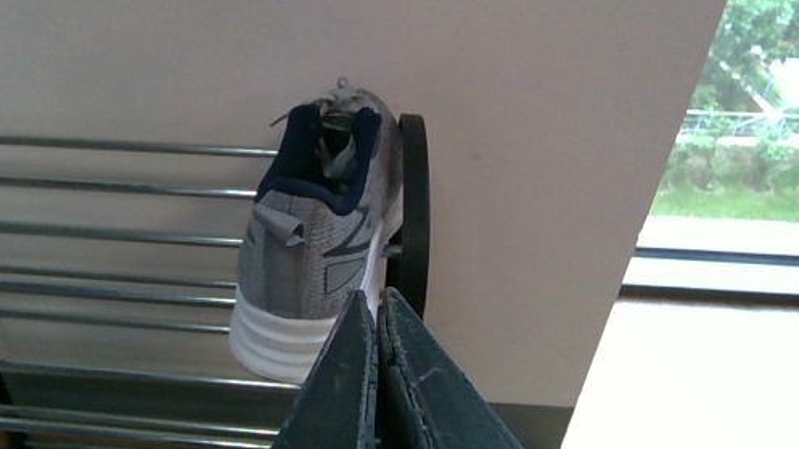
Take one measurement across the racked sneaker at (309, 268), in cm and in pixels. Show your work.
True span ≈ 18.5 cm
Endpoints: (277, 381), (362, 91)
Span in the image = √((362 − 277)² + (381 − 91)²) = 302 px
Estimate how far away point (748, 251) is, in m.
1.177
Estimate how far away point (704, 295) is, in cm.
112.9
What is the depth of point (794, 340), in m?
1.041
